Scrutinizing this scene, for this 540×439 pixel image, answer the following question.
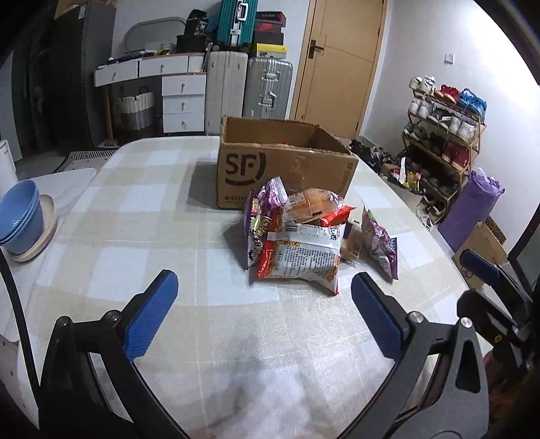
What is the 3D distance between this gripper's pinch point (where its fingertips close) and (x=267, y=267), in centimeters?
10.6

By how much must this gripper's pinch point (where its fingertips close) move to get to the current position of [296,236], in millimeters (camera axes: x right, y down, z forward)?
(34, -10, 98)

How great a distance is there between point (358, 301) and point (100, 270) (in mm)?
297

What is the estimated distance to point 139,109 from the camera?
141.7cm

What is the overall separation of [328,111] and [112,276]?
2749 mm

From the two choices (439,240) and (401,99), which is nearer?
(439,240)

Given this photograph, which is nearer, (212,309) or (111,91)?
(212,309)

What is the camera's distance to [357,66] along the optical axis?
1961 mm

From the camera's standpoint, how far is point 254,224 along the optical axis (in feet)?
0.82

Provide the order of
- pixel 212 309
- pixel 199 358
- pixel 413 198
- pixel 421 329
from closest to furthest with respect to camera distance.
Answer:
1. pixel 421 329
2. pixel 199 358
3. pixel 212 309
4. pixel 413 198

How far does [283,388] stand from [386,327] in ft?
0.48

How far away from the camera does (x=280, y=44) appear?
1.42 metres

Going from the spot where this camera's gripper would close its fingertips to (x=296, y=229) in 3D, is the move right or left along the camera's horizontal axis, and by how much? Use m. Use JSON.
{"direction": "right", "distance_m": 0.034}

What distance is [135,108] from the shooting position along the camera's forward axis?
54.68 inches

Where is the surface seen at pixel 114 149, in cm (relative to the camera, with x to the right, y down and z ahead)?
(-154.9, -65.9, 161.1)

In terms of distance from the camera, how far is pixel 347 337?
0.19 meters

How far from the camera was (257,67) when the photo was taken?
1418 millimetres

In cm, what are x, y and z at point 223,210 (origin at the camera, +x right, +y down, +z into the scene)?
(-7.0, -0.5, 33.3)

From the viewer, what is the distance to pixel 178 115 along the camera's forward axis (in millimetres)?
1561

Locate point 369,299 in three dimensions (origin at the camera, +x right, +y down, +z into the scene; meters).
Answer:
(0.050, 0.042, 0.085)

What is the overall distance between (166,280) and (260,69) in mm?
1828

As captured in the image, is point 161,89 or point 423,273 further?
point 161,89

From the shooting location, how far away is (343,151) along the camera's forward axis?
0.33m

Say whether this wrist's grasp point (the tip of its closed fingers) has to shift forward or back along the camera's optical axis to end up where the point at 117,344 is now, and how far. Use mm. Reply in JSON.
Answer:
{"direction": "back", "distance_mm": 85}

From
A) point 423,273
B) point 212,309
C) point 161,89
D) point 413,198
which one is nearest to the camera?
point 212,309

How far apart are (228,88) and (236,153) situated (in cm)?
159.9

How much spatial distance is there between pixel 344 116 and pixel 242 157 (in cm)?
272.5
